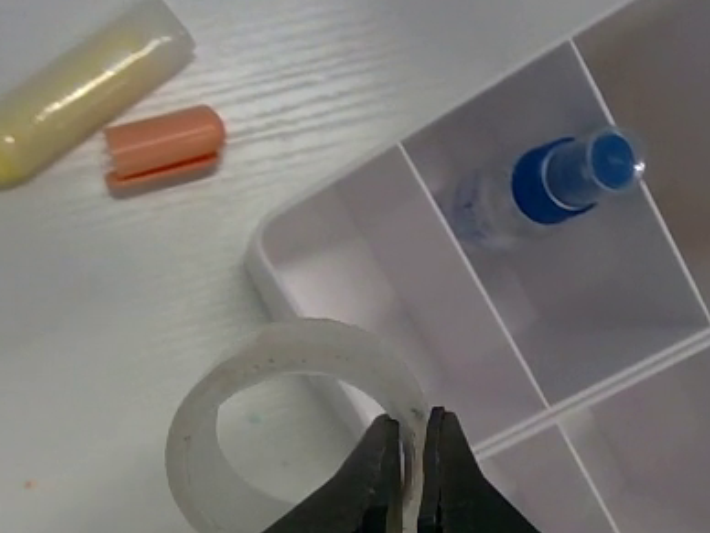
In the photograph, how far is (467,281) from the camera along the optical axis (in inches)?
8.52

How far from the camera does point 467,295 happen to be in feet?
0.73

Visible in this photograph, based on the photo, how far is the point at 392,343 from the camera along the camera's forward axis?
0.29 metres

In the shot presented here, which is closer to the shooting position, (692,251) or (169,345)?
(692,251)

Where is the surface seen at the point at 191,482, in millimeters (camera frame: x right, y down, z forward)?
(-35, 46, 156)

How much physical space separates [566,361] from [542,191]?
0.07m

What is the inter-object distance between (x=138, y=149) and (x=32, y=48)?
0.05m

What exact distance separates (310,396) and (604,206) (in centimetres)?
13.9

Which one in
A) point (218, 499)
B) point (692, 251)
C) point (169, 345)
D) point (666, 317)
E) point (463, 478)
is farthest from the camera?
point (169, 345)

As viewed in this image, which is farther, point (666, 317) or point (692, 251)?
point (692, 251)

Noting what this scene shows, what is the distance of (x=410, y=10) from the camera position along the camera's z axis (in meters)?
0.31

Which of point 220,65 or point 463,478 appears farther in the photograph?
point 220,65

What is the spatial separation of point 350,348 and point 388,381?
11 millimetres

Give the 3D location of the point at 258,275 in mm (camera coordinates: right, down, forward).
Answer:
(-34, 4, 268)

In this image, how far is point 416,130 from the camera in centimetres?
20.9

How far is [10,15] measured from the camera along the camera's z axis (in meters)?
0.28

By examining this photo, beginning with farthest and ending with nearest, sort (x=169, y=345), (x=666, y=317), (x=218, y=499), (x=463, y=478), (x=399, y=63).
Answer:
1. (x=399, y=63)
2. (x=169, y=345)
3. (x=666, y=317)
4. (x=218, y=499)
5. (x=463, y=478)

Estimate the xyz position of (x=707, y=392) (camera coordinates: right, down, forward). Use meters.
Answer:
(0.113, 0.040, 0.219)

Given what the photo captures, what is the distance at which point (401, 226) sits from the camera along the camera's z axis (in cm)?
24.2

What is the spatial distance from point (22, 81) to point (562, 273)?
0.20 meters

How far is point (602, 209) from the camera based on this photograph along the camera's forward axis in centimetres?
21.8

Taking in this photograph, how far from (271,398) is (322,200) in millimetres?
98

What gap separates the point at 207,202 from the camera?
28.6 centimetres
